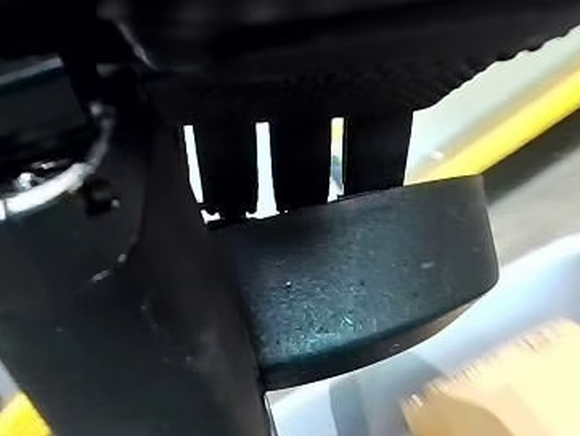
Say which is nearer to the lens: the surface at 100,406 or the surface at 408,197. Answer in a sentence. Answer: Comparing the surface at 100,406 with the surface at 408,197, the nearer to the camera is the surface at 100,406.
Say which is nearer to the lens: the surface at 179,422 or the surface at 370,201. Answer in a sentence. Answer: Comparing the surface at 179,422 with the surface at 370,201, the nearer to the camera is the surface at 179,422.
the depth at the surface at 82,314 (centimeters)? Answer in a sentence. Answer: The estimated depth of the surface at 82,314 from the camera is 5.7 cm.
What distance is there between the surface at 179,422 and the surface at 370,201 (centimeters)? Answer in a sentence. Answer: The estimated distance from the surface at 370,201 to the surface at 179,422 is 5.2 cm.
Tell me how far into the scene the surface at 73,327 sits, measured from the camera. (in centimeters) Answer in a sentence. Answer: In this image, the depth of the surface at 73,327 is roughly 5.7 cm.
